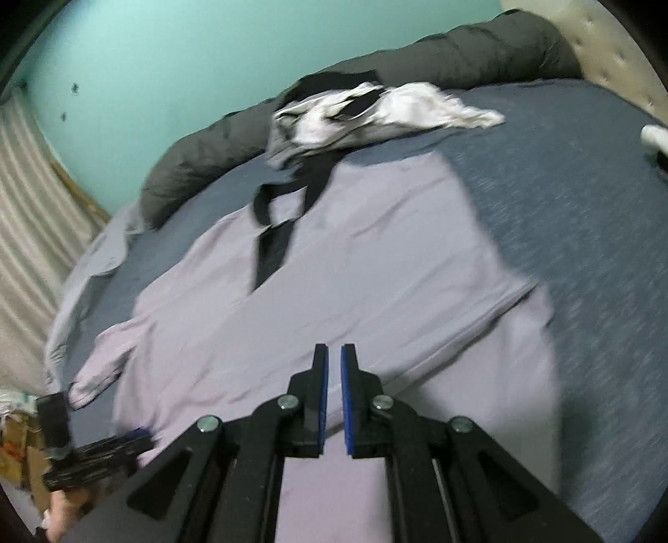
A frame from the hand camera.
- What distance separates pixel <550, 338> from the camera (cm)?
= 12.6
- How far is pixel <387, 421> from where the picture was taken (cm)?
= 7.0
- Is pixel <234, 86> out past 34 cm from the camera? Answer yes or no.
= yes
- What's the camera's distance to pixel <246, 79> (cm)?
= 71.8
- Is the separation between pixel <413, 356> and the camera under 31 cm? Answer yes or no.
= yes
